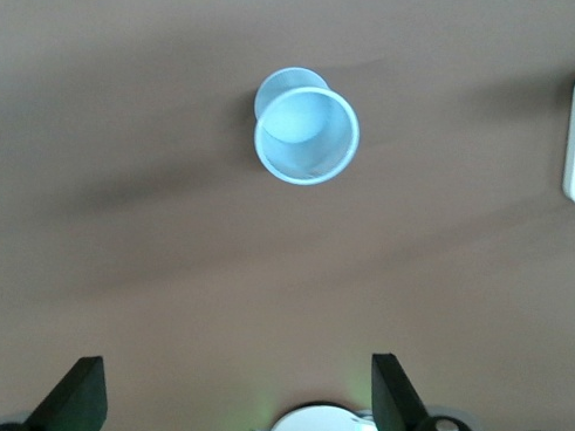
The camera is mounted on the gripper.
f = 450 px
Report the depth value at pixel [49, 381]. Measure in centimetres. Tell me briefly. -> About 62.8cm from the camera.
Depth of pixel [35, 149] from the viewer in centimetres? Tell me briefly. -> I'd say 47.2cm.
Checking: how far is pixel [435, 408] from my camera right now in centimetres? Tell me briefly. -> Roughly 72.5cm from the viewpoint.
